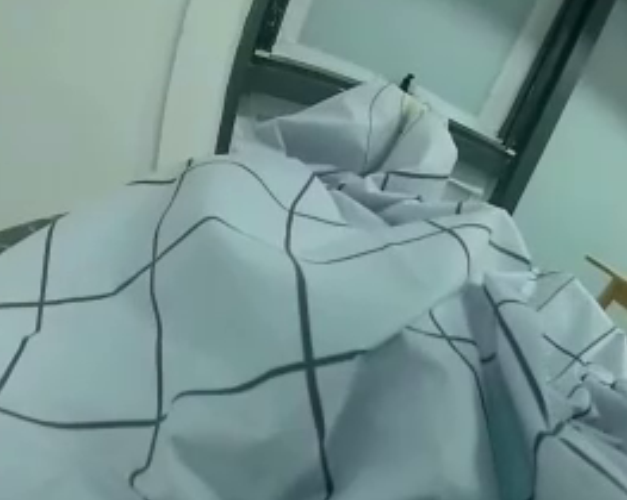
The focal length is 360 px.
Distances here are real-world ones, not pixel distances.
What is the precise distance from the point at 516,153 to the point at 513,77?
10.05 inches

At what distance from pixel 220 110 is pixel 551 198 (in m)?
1.163

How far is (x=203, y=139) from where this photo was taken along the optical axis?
735 millimetres

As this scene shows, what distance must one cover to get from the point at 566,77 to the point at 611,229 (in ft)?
2.671

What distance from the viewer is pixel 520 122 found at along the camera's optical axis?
3.605ft

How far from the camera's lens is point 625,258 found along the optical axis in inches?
57.15

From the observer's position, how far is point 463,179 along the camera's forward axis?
1184 millimetres

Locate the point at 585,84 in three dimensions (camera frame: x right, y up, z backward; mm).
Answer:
(888, 672, -1087)

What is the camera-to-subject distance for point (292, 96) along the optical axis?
99.3 cm

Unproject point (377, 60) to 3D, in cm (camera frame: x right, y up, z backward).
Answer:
(15.5, 54.5, -104.1)

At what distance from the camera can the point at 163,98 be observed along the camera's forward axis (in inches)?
27.32

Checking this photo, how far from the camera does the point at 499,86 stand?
3.620 ft

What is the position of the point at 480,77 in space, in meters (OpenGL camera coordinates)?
(0.481, 0.577, -1.088)

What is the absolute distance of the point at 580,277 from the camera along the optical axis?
4.735ft

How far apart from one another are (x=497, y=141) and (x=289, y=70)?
26.37 inches

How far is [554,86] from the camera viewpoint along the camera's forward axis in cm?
101.4
